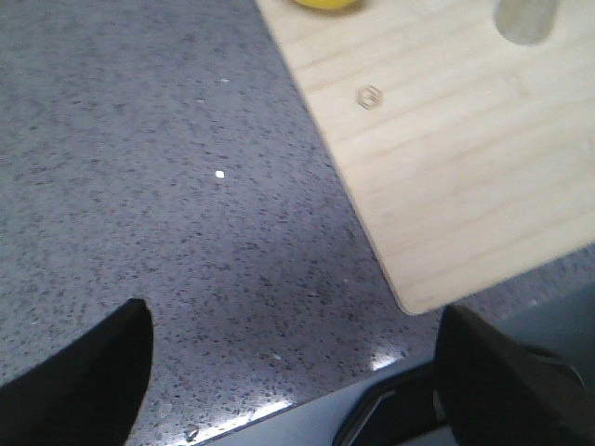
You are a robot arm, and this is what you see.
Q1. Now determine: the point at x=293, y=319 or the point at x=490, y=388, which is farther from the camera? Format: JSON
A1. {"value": "point at x=293, y=319"}

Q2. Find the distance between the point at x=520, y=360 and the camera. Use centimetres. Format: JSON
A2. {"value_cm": 8.4}

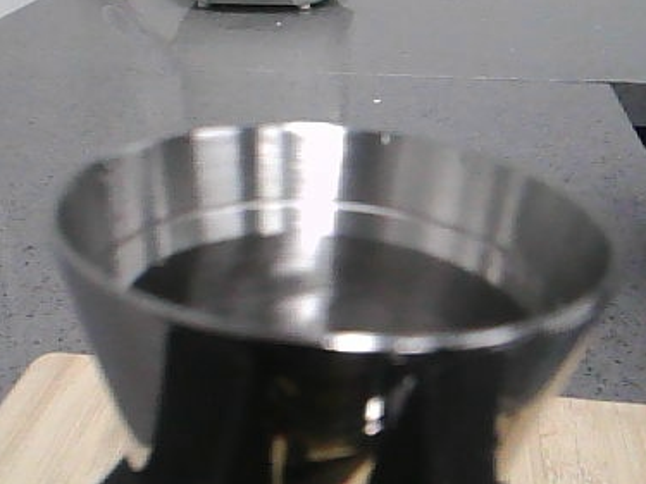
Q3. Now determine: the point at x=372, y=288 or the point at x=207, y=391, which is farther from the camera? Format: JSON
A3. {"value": "point at x=372, y=288"}

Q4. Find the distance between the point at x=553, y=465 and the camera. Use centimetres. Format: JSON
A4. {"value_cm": 29.3}

